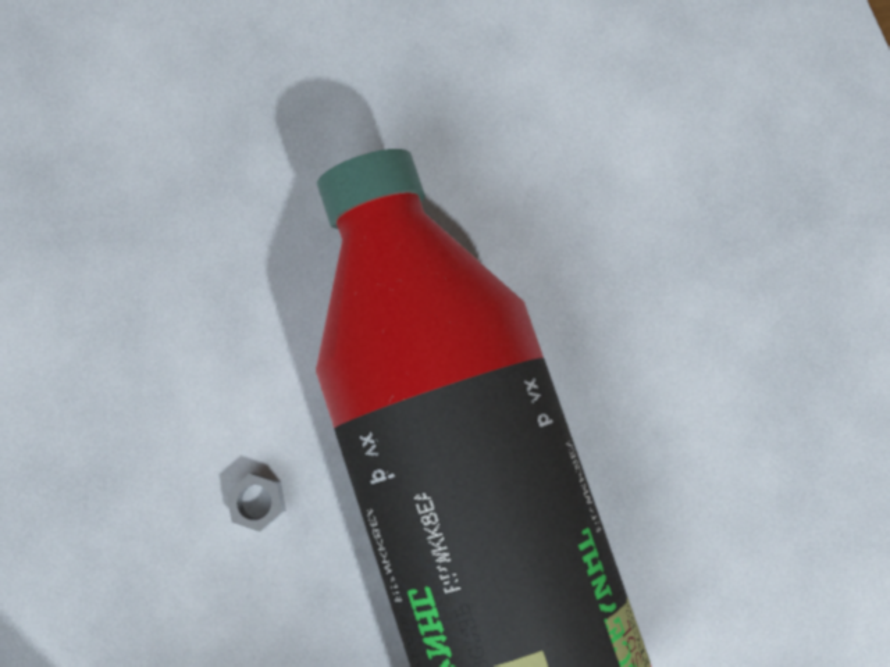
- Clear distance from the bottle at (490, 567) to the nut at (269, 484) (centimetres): 3.0
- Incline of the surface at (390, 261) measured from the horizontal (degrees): 29
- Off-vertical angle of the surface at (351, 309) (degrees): 44
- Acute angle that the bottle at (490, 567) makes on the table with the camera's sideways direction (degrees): 71
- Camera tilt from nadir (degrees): 6
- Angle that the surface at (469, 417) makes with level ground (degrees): 8
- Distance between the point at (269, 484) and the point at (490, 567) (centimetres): 8.9
